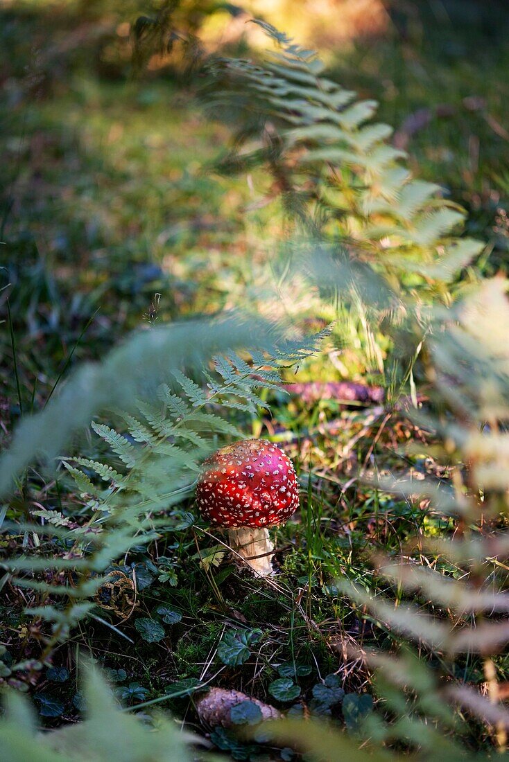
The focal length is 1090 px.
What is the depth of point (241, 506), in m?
0.733
